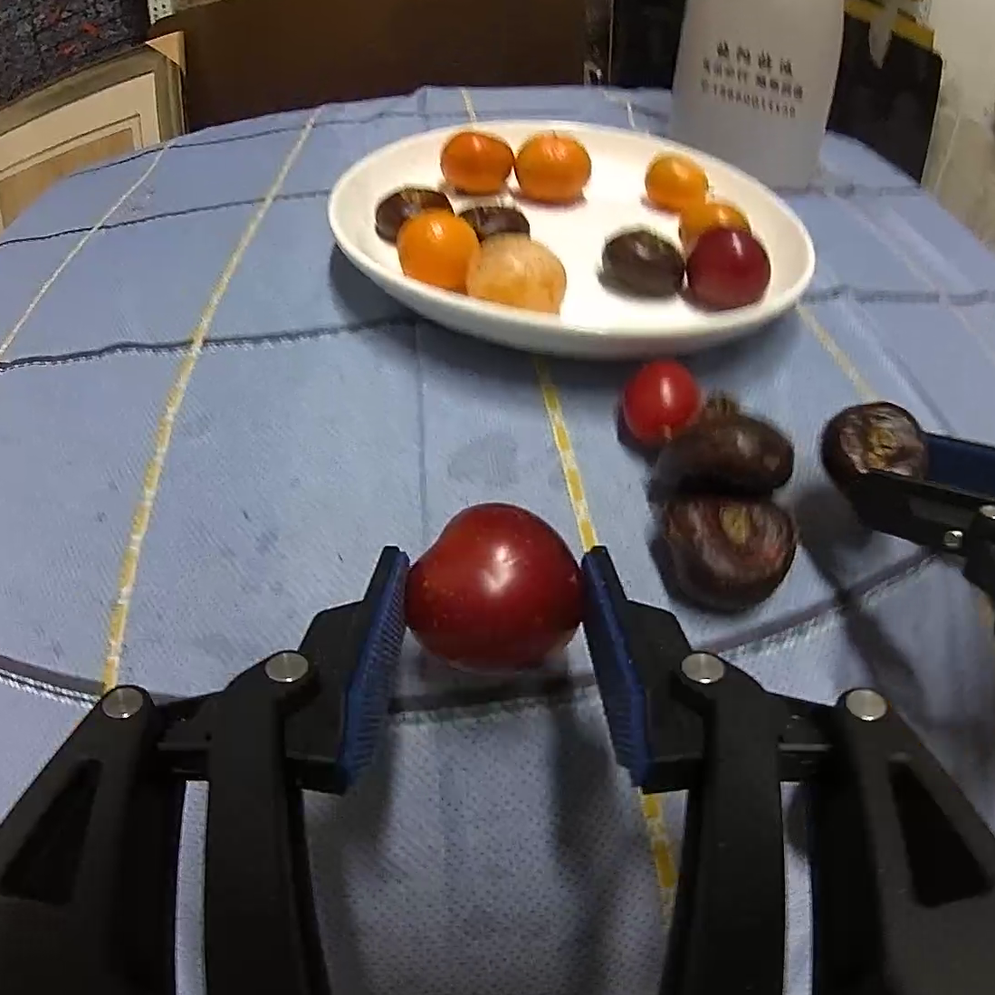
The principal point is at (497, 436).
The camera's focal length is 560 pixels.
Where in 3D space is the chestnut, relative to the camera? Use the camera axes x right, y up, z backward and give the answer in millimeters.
[123, -5, -150]

